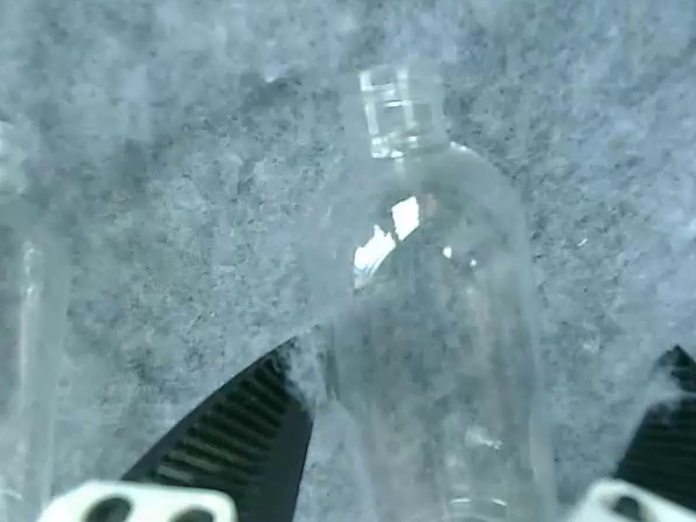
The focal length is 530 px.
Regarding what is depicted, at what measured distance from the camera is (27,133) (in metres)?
0.119

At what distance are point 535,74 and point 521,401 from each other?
2.85 inches

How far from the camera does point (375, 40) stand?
108 mm

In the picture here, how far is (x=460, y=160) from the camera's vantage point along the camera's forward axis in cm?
11.2

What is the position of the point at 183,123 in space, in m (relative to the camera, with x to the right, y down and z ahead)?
(-0.036, -0.030, 0.116)

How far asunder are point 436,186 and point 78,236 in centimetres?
8.4

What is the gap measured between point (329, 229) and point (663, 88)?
7.4 centimetres

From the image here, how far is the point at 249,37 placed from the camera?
0.360 feet

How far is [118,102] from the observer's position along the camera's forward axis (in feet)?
0.380

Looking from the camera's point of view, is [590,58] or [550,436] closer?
[590,58]

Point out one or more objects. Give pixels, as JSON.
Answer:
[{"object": "bare clear bottle", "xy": [440, 334]}]

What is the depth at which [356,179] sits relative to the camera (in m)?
0.116

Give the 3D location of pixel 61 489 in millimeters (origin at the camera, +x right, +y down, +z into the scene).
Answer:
(-81, 65, 150)

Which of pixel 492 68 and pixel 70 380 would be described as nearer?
pixel 492 68

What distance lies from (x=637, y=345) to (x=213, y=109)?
0.109 m

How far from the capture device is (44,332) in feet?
0.439

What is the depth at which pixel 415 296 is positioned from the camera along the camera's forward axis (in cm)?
11.5
